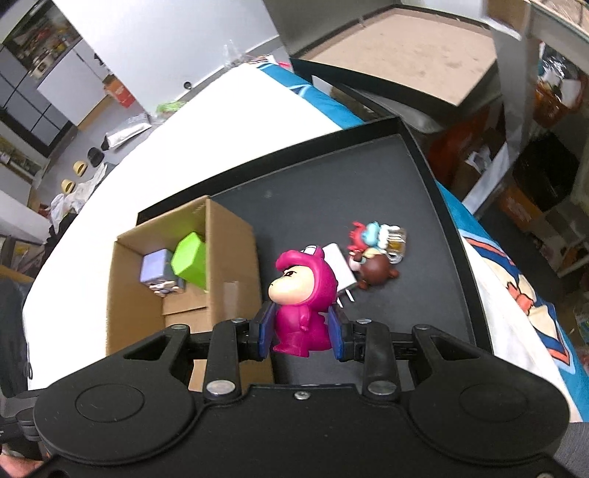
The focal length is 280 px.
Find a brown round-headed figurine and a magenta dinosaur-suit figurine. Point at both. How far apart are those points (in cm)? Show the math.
Brown round-headed figurine: pixel (375, 269), depth ≈ 24.7 cm
Magenta dinosaur-suit figurine: pixel (305, 289), depth ≈ 13.4 cm
Difference across the image ≈ 6.5 cm
Depth difference = 24.7 - 13.4 = 11.3 cm
Straight-line distance = sqrt(difference across the image^2 + depth difference^2) = sqrt(6.5^2 + 11.3^2) = 13.0 cm
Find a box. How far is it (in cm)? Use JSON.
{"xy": [136, 312], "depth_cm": 28.0}
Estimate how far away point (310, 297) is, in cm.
13.3
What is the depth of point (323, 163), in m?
0.341
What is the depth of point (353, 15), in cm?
52.2
